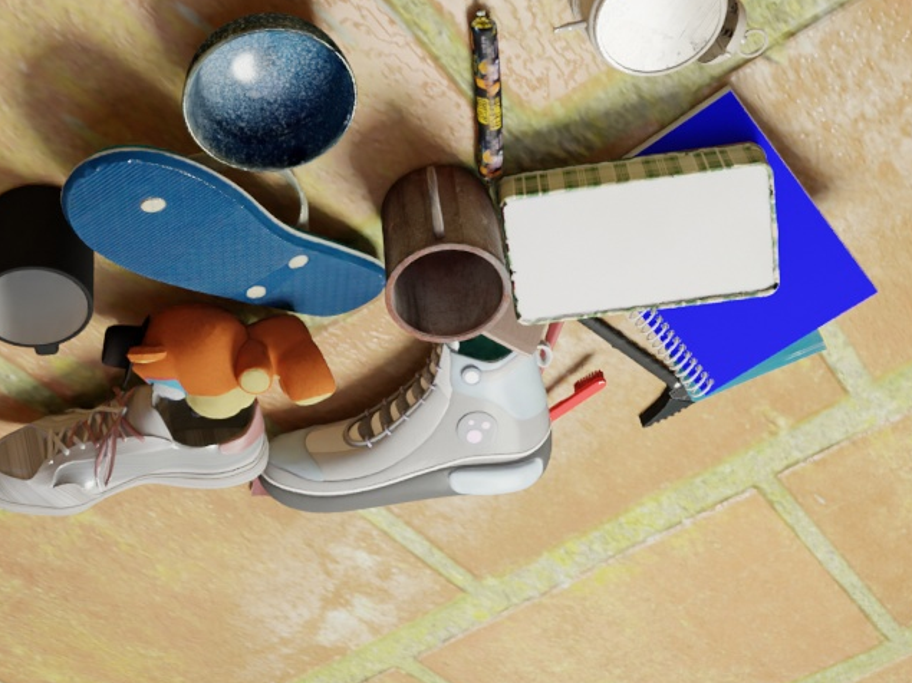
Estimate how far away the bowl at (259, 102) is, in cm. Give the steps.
Edge pixels: (182, 93), (356, 92)
Real size: about 11.5 cm
Apparent size = sqrt((356 - 182)^2 + (93 - 92)^2) = 174 px
Focal length: about 1320 px
Depth = focal length * real size / apparent size = 1320 * 11.5 / 174 = 87.2 cm
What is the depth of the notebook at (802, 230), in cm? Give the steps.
Edge pixels: (647, 141), (789, 348)
Real size: about 19.8 cm
Apparent size = sqrt((789 - 647)^2 + (348 - 141)^2) = 251 px
Depth = focal length * real size / apparent size = 1320 * 19.8 / 251 = 104.1 cm
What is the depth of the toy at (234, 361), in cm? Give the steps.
Edge pixels: (104, 349), (334, 376)
Real size: about 17.7 cm
Apparent size = sqrt((334 - 104)^2 + (376 - 349)^2) = 232 px
Depth = focal length * real size / apparent size = 1320 * 17.7 / 232 = 100.7 cm
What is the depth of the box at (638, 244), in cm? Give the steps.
Edge pixels: (506, 251), (776, 217)
Real size: about 20.6 cm
Apparent size = sqrt((776 - 506)^2 + (251 - 217)^2) = 272 px
Depth = focal length * real size / apparent size = 1320 * 20.6 / 272 = 100.0 cm
